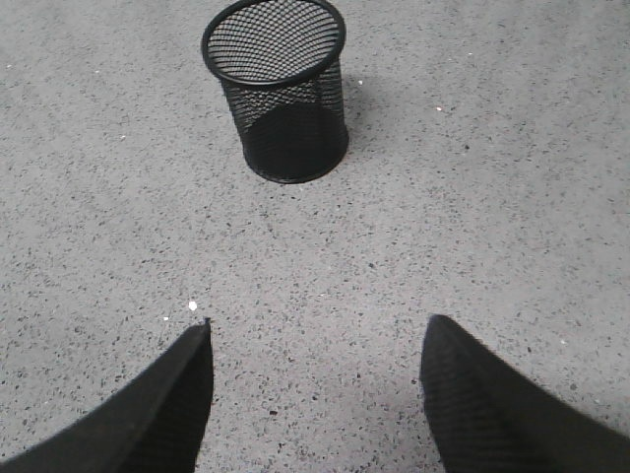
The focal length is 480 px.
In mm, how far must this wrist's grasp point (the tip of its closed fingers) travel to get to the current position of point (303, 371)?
166

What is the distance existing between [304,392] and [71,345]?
0.149 meters

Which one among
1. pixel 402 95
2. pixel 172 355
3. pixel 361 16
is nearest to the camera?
pixel 172 355

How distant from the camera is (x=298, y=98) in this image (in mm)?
286

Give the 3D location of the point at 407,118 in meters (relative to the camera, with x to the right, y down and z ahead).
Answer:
(0.068, -0.083, 0.374)

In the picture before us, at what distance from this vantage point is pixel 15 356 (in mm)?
299

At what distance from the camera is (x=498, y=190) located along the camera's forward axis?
32.8 cm

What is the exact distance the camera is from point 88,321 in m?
0.307

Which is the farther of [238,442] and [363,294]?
[363,294]

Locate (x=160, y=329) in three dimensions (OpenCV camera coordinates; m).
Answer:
(-0.097, 0.064, 0.298)

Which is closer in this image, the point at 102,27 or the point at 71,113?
the point at 71,113

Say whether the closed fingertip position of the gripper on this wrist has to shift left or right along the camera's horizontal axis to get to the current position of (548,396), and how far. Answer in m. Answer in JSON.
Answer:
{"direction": "right", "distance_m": 0.036}

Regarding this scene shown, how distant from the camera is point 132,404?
79 millimetres

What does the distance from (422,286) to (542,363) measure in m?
0.076

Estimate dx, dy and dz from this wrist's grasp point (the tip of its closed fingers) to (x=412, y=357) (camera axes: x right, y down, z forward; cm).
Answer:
(5.2, 4.2, 15.6)

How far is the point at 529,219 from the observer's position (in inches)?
12.33

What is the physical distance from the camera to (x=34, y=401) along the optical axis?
28.2 cm

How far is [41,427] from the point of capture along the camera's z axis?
0.274 m

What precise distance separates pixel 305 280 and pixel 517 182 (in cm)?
15.9

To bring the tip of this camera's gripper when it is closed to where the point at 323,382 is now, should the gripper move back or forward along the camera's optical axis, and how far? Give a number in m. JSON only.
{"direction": "forward", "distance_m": 0.153}

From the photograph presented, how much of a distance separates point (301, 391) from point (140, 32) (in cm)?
38.4

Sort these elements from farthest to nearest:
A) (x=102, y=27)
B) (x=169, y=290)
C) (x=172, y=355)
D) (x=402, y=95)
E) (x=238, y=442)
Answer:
(x=102, y=27) > (x=402, y=95) > (x=169, y=290) > (x=238, y=442) > (x=172, y=355)

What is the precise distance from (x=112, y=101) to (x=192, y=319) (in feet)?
0.750

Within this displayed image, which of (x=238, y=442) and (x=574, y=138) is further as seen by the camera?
(x=574, y=138)

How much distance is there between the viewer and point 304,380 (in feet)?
0.893

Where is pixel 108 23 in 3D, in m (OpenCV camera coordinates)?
(-0.211, -0.203, 0.488)

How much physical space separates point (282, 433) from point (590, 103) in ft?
1.035
